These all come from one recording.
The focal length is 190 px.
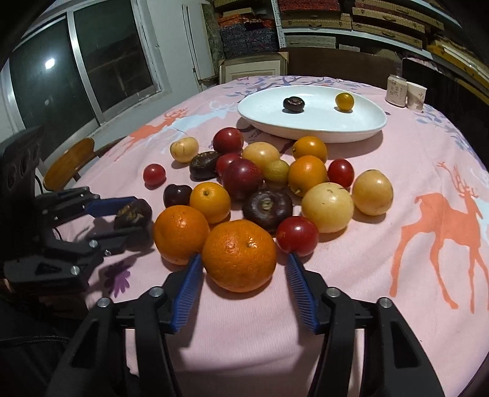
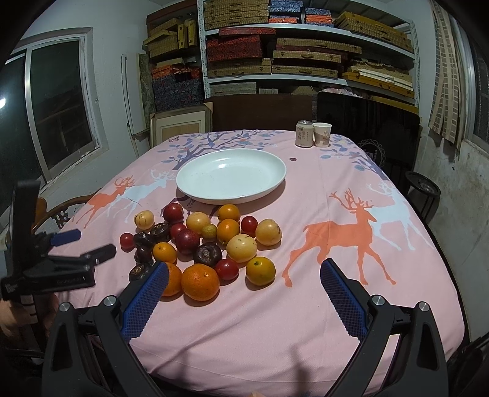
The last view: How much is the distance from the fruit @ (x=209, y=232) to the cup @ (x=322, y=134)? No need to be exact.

About 54 centimetres apart.

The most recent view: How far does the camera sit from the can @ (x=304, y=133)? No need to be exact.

That's 60 centimetres.

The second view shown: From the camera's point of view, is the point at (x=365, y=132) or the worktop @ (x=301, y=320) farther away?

I'd go with the point at (x=365, y=132).

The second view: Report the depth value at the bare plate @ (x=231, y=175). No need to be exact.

The bare plate @ (x=231, y=175) sits about 46 centimetres away.

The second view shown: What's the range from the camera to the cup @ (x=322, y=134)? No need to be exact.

Roughly 60 centimetres from the viewpoint.

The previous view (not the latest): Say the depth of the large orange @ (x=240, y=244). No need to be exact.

Depth: 11 centimetres.

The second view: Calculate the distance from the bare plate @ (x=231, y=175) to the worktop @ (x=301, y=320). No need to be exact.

roughly 36 centimetres

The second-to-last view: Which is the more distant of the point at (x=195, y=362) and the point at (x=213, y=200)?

The point at (x=213, y=200), by depth.

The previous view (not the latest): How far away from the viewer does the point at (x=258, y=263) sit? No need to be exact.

The point at (x=258, y=263) sits about 10 centimetres away.

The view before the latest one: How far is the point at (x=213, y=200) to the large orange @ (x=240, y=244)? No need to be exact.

Close to 6 centimetres.

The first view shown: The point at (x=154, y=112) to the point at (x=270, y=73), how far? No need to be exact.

They're about 94 centimetres apart.

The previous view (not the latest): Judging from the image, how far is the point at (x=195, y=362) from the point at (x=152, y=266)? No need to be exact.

That's roughly 9 centimetres.

